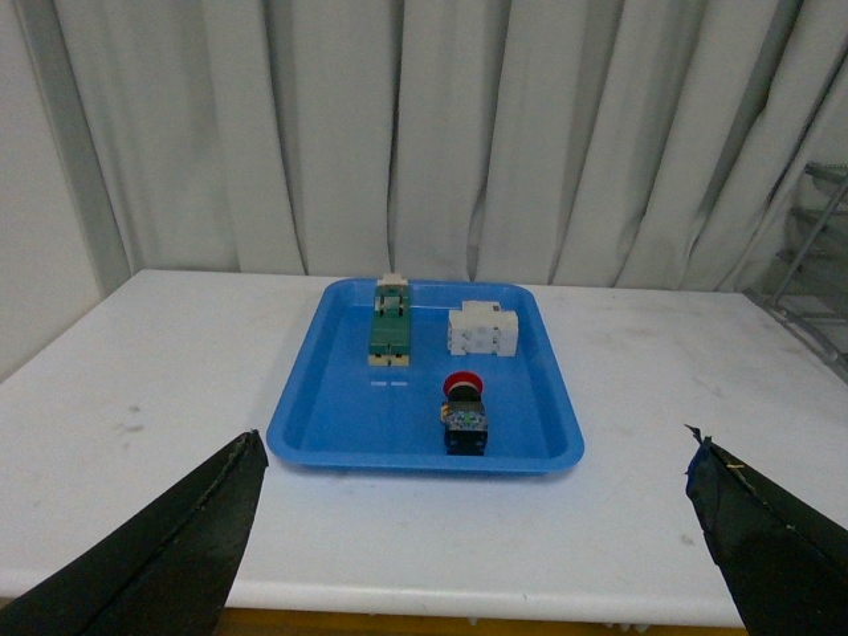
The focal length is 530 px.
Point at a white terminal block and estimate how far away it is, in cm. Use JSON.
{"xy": [480, 327], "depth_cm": 57.6}
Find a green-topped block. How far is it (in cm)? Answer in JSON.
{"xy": [387, 319], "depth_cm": 59.6}
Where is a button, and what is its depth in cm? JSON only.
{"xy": [464, 415], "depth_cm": 45.3}
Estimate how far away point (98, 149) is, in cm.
65.8
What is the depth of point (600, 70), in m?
0.59
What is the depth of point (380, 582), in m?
0.35
